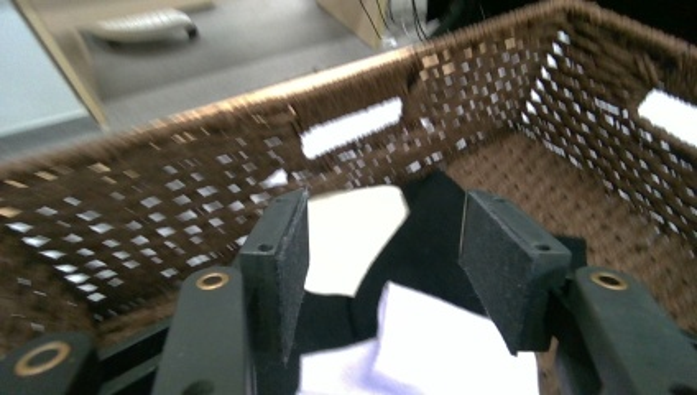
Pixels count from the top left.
[request] Quick one: pixel (650, 249) or the black cloth at pixel (428, 239), which is farther out from the camera?
[reply] pixel (650, 249)
[request] Distance, the cream cloth at pixel (354, 236) to pixel (212, 231)? Use centimetres.
[reply] 9.0
[request] how far between the black cloth at pixel (428, 239) and pixel (165, 267)
Use centimetres.
[reply] 16.4
[request] Assess if the cream cloth at pixel (354, 236) is at a larger distance from the camera than pixel (153, 246).
[reply] yes
[request] Relative to the camera, is pixel (655, 232) nearer than pixel (33, 27)?
[reply] yes
[request] How far does pixel (212, 231) lie from the point of view of this shot? Use centimetres.
[reply] 22.0
[request] I want to know how far pixel (648, 94) is from the camera. Use centimetres.
[reply] 24.5
[request] From the camera's point of view, is pixel (165, 267) more than 10 cm away?
[reply] yes
